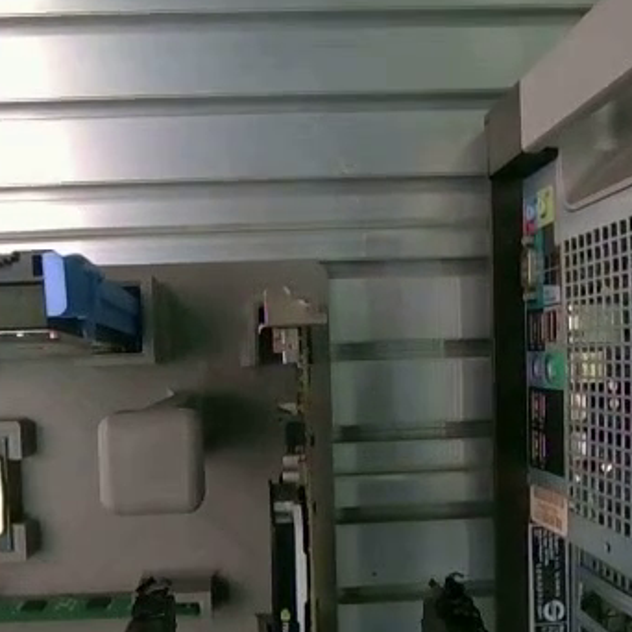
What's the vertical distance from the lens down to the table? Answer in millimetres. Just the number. 352
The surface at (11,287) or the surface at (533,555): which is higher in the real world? surface at (11,287)
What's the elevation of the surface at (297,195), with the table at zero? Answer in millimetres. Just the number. 0
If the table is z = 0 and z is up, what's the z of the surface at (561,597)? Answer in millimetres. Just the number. 19
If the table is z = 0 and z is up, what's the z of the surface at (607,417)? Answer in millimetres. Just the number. 91
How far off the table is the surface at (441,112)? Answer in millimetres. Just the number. 0
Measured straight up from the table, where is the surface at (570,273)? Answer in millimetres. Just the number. 60
